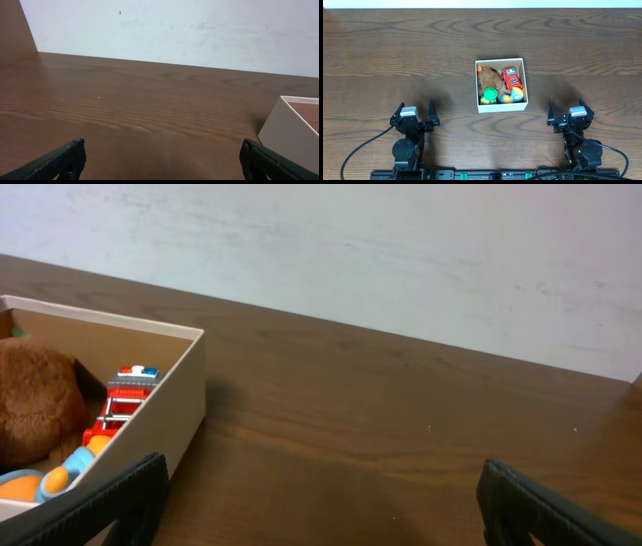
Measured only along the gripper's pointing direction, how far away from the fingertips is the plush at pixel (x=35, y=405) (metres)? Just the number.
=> 0.131
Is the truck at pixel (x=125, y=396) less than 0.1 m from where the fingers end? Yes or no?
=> No.
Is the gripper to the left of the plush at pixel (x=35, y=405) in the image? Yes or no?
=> No.
